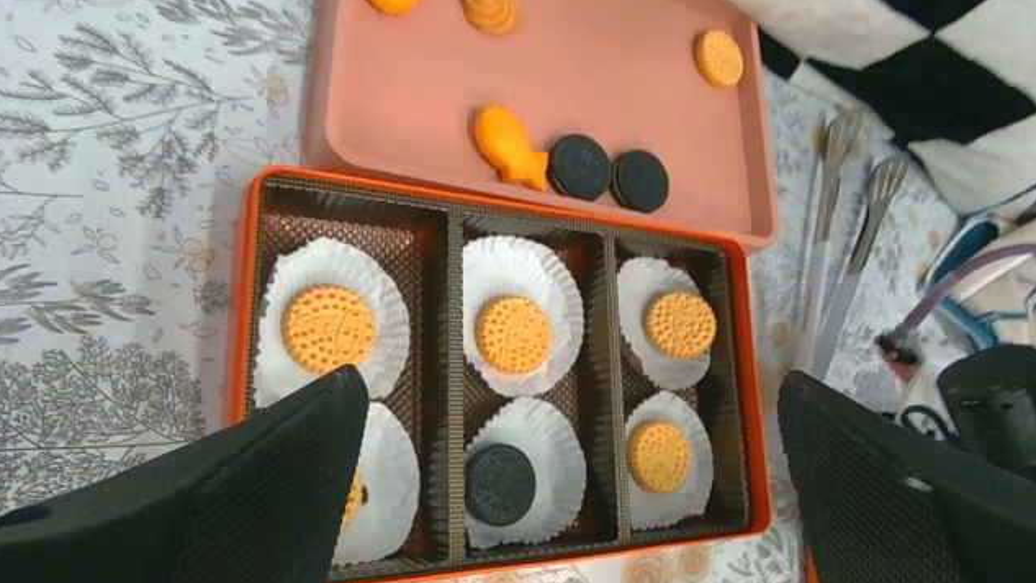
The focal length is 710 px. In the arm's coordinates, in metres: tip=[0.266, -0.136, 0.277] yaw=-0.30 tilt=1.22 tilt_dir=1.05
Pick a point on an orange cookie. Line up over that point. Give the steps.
Orange cookie: pixel (328, 323)
Spot straight below the gripper: (313, 446)
Gap right in the image ≈ -0.002 m
Gap up in the image ≈ 0.064 m
Image right, in the arm's axes = (cos(yaw), sin(yaw)) = (cos(-0.30), sin(-0.30)) = (0.955, -0.296)
Image up, in the arm's axes = (-sin(yaw), cos(yaw)) = (0.296, 0.955)
Move = gap right * image right + gap up * image up = -0.002 * (0.955, -0.296) + 0.064 * (0.296, 0.955) = (0.017, 0.062) m
Target = tip + move = (0.266, -0.136) + (0.017, 0.062) = (0.283, -0.074) m
Length of the move = sqrt(0.017^2 + 0.062^2) = 0.064 m
Already lined up (within 0.02 m)? 0.064 >= 0.02, so no
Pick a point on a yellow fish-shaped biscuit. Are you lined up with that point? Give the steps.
Yellow fish-shaped biscuit: pixel (501, 136)
Spot straight below the gripper: (313, 446)
Gap right in the image ≈ 0.084 m
Gap up in the image ≈ 0.189 m
Image right, in the arm's axes = (cos(yaw), sin(yaw)) = (cos(-0.30), sin(-0.30)) = (0.955, -0.296)
Image up, in the arm's axes = (-sin(yaw), cos(yaw)) = (0.296, 0.955)
Move = gap right * image right + gap up * image up = 0.084 * (0.955, -0.296) + 0.189 * (0.296, 0.955) = (0.136, 0.156) m
Target = tip + move = (0.266, -0.136) + (0.136, 0.156) = (0.402, 0.020) m
Length of the move = sqrt(0.136^2 + 0.156^2) = 0.207 m
Lined up (within 0.02 m)? 0.207 >= 0.02, so no
